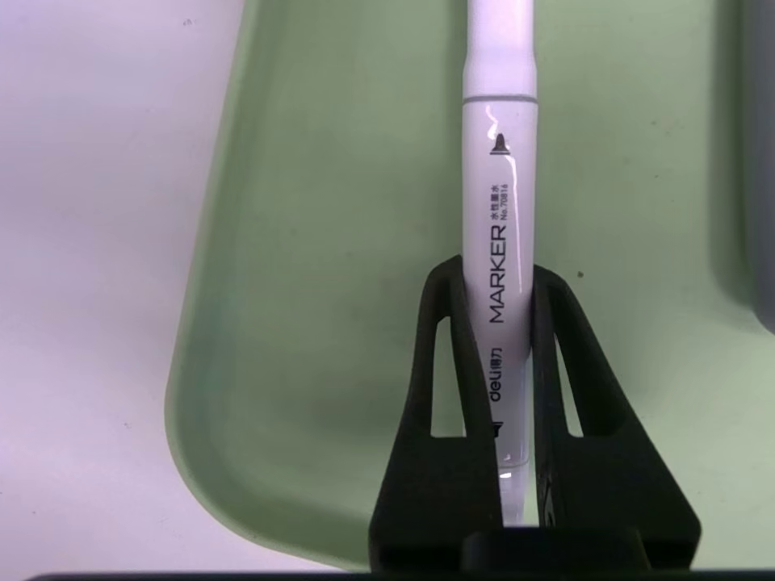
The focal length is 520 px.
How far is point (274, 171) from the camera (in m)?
0.127
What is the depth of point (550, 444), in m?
0.106
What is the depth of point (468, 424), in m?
0.113
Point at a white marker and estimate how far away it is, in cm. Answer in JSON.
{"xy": [499, 83], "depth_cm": 13.1}
